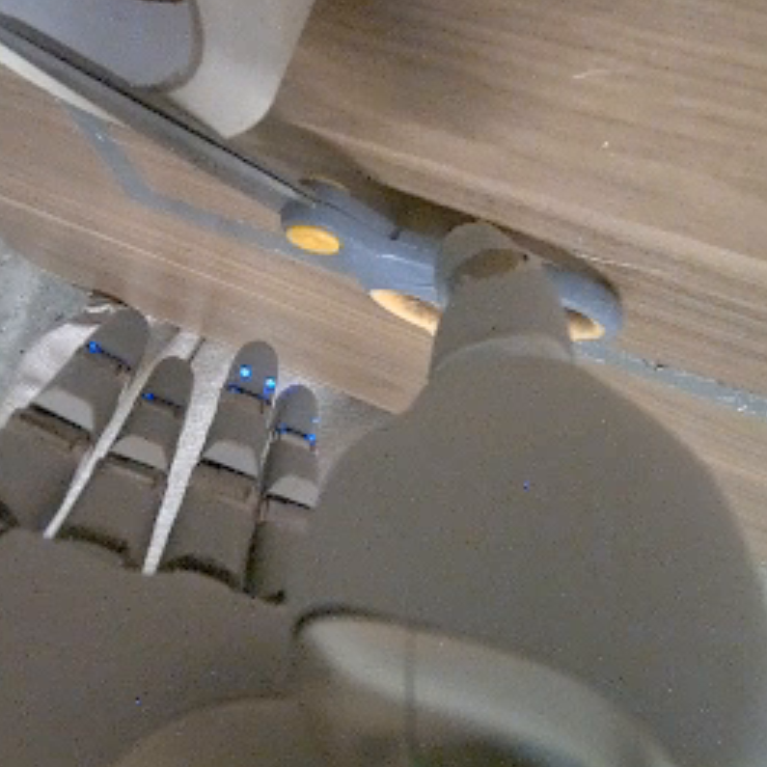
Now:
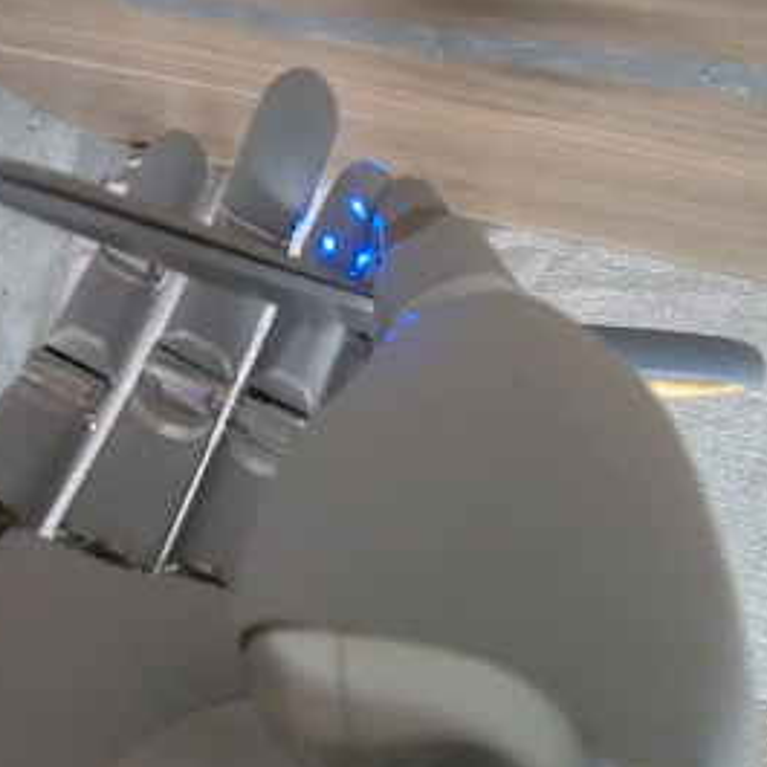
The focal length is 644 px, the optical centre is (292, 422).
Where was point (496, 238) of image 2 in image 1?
hidden
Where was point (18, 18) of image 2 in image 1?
[19, 180]
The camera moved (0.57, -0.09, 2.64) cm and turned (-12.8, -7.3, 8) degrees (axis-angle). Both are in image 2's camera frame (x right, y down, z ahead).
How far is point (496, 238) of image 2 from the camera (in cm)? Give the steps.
In image 1: hidden, so can't triangulate
Estimated depth ≈ 45.8 cm
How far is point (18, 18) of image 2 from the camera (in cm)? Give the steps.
In image 1: (19, 180)
Lens distortion: small, but non-square pixels can throw off triangulation
Estimated depth ≈ 31.3 cm
